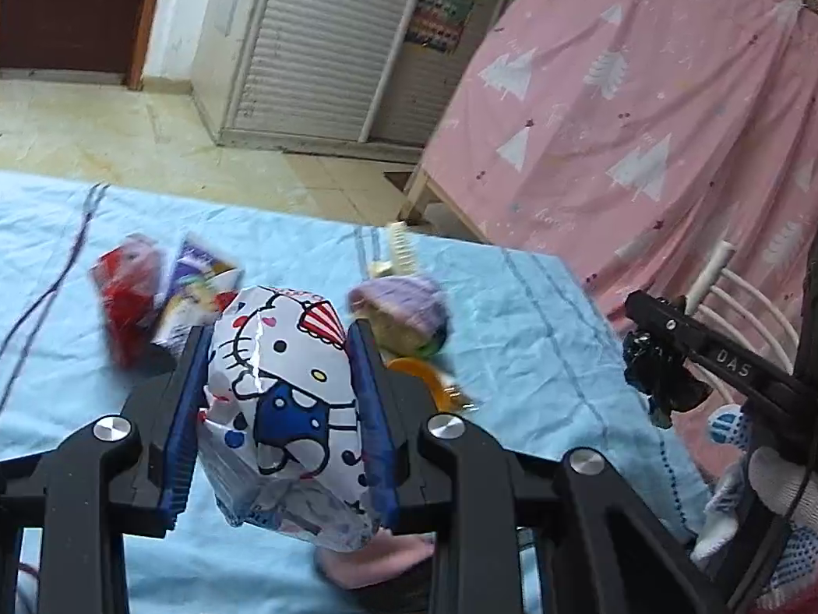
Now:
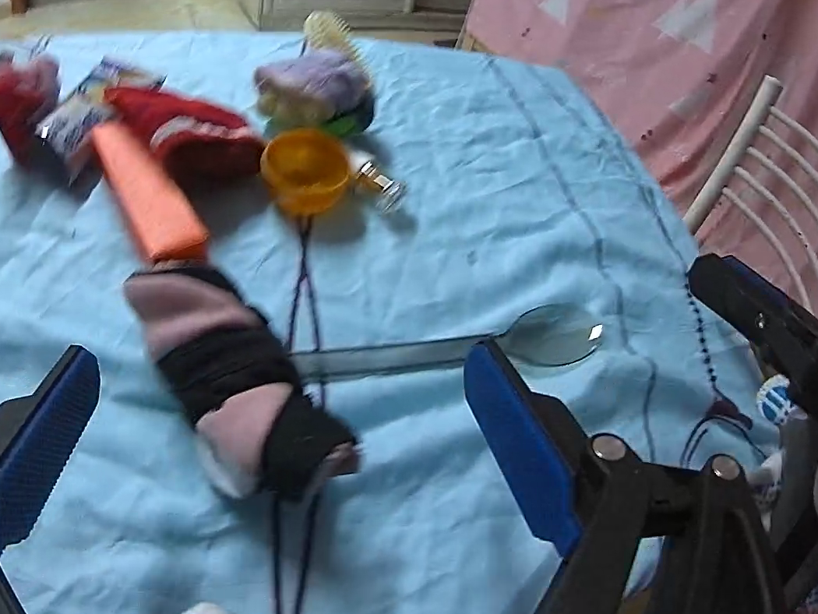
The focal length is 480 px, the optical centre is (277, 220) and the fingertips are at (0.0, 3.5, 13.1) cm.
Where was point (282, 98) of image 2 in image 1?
[380, 320]
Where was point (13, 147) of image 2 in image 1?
[125, 349]
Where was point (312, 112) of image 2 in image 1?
[412, 340]
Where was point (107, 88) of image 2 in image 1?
[215, 291]
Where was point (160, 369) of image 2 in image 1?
[349, 593]
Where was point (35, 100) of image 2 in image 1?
[148, 302]
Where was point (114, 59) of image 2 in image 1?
[194, 238]
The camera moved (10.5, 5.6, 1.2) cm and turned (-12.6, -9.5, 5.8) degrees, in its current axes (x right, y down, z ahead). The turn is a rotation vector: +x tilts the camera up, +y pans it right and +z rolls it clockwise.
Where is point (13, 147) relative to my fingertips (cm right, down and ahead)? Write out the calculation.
Match in image 1: (125, 349)
Lens distortion: too large to triangulate
Estimated depth ≈ 22.0 cm
Right of the camera ≈ -13.7 cm
Down from the camera ≈ -3.8 cm
Offset = (right, down, depth) - fingertips = (-13.7, -3.8, 22.0) - (0.0, 3.5, 13.1) = (-13.7, -7.3, 8.9) cm
Is that point where the fingertips would close? no
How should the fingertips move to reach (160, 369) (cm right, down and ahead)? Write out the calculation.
Match in image 1: (349, 593)
Lens distortion: too large to triangulate
Estimated depth ≈ 14.1 cm
Right of the camera ≈ -3.6 cm
Down from the camera ≈ 4.6 cm
Offset = (right, down, depth) - fingertips = (-3.6, 4.6, 14.1) - (0.0, 3.5, 13.1) = (-3.6, 1.1, 1.0) cm
Is that point where the fingertips would close? maybe
